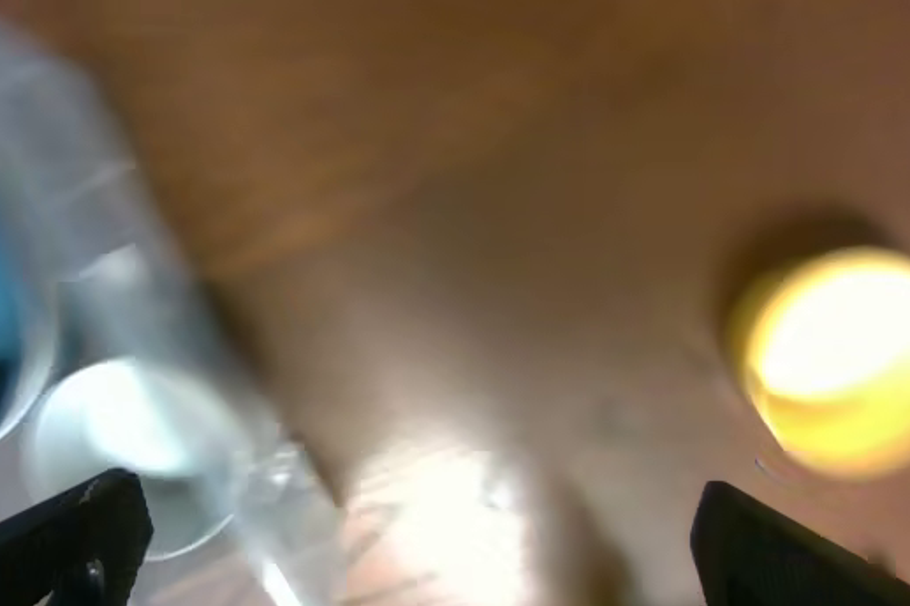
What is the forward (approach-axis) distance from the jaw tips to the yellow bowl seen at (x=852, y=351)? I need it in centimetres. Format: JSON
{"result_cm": 25.0}
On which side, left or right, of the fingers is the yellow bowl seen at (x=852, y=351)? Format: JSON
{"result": "right"}
